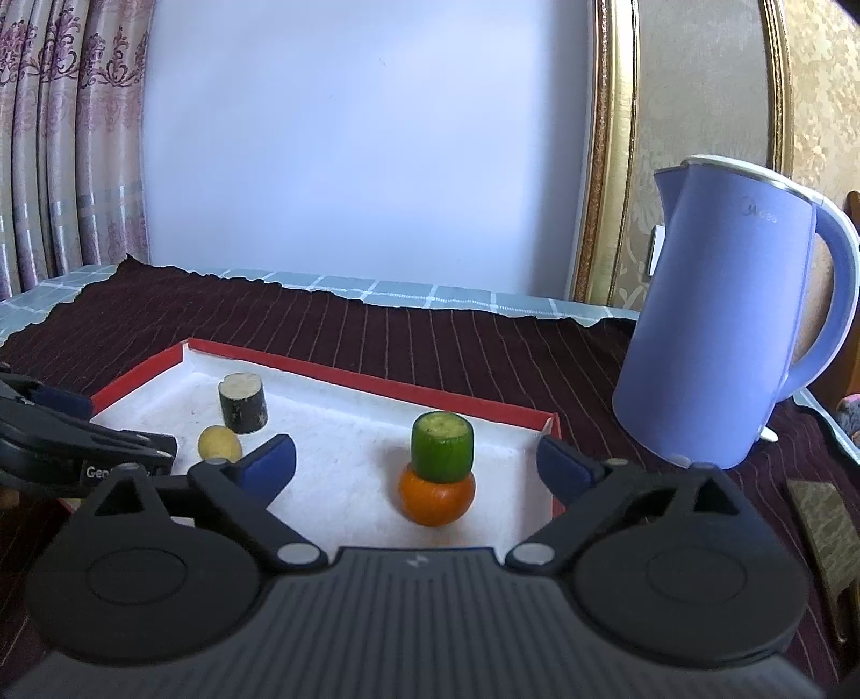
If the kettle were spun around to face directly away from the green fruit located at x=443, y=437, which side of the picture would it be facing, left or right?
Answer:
right
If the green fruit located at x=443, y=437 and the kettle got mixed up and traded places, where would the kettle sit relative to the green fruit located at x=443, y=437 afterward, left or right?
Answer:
left
